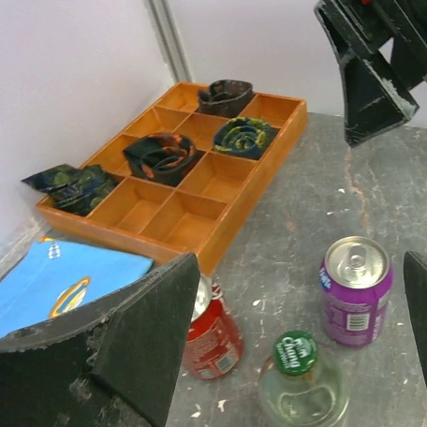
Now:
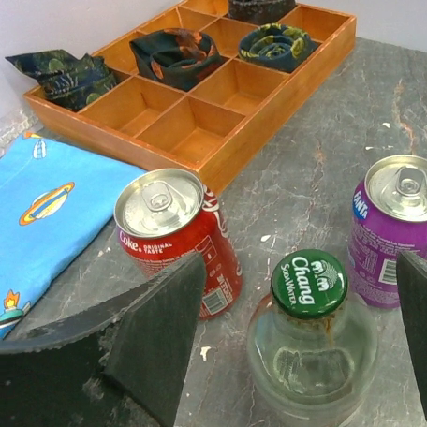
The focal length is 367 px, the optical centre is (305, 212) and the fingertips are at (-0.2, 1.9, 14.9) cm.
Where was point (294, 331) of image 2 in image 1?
[290, 383]
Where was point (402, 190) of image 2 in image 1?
[352, 265]
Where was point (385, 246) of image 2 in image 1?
[346, 306]
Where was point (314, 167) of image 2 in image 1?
[287, 235]
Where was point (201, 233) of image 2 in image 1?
[213, 317]
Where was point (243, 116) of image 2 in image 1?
[226, 204]
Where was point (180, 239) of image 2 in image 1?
[199, 324]
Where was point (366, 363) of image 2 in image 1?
[341, 395]
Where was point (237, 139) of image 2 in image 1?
[223, 224]
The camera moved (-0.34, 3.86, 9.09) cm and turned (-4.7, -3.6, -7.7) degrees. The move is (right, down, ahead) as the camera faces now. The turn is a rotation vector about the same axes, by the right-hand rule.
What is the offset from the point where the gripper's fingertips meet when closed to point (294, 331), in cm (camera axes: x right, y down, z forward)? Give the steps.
In image 1: (290, 383)
Lens distortion: small, but the shift is too small to rely on once the turn is undone
Estimated depth ≈ 13.0 cm
Right of the camera = (x - centre x) × depth / focal length = (294 - 305) × 13.0 / 367 = -0.4 cm
Down from the camera = (y - centre y) × depth / focal length = (331 - 212) × 13.0 / 367 = 4.2 cm
Offset = (right, down, depth) - fingertips = (-0.4, 4.2, 13.0) - (-0.2, 1.9, 14.9) = (-0.2, 2.3, -1.9) cm
Would closing now pinch that exact spot? maybe
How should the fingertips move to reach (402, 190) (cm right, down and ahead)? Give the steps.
In image 1: (352, 265)
Lens distortion: small
Corrected for the turn = (352, 265) rotated by (4.7, 3.6, 7.7) degrees = (370, 242)
Parallax in y = 242 - 190 = 52 px
Pixels from centre = 242 - 212 = 30 px
Depth = (focal length × move down - pixels from centre × move ahead) / parallax = (367 × 3.86 - 30 × 9.09) / 52 = (1416.62 - 272.7) / 52 = 1143.92 / 52 = 22.0 cm
Right of the camera = (x - centre x) × depth / focal length = (402 - 305) × 22.0 / 367 = 5.8 cm
Down from the camera = (y - centre y) × depth / focal length = (190 - 212) × 22.0 / 367 = -1.3 cm
Offset = (right, down, depth) - fingertips = (5.8, -1.3, 22.0) - (-0.2, 1.9, 14.9) = (6.0, -3.2, 7.1) cm
Would closing now pinch that exact spot? no
